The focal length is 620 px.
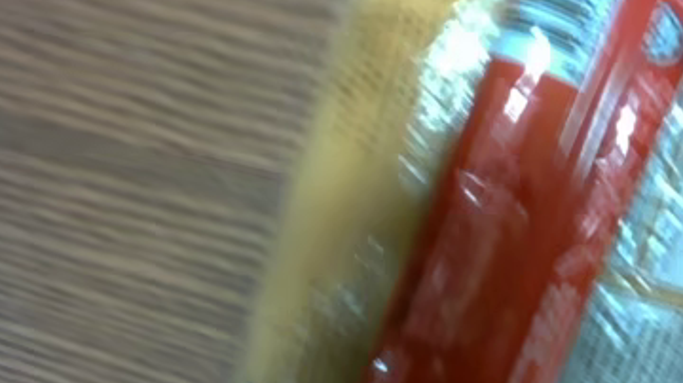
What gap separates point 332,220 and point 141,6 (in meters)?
0.08

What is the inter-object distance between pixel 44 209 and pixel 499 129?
11.6 centimetres

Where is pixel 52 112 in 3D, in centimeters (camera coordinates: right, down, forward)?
(-7.0, -1.9, 15.7)

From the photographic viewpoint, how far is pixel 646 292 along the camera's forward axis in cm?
9.2

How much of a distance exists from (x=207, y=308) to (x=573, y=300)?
0.283ft

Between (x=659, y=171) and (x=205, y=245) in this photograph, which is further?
(x=205, y=245)

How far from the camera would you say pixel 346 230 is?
10.5 cm

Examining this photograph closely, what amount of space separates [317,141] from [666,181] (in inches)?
2.34

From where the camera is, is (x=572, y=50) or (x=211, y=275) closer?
(x=572, y=50)

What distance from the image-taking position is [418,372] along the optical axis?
91 mm

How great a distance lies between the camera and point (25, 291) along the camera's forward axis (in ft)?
0.51

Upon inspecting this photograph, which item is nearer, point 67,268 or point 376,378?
point 376,378

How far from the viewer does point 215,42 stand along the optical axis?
149 mm

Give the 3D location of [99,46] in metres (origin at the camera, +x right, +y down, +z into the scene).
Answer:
(-0.057, -0.034, 0.156)

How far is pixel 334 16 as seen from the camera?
0.466 feet

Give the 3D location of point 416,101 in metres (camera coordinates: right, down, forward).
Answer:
(0.012, -0.014, 0.101)

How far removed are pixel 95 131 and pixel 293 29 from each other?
0.176 ft

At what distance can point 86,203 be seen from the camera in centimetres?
15.3

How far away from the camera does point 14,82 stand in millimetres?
161

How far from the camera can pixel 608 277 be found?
0.302 ft

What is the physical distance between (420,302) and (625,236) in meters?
0.03
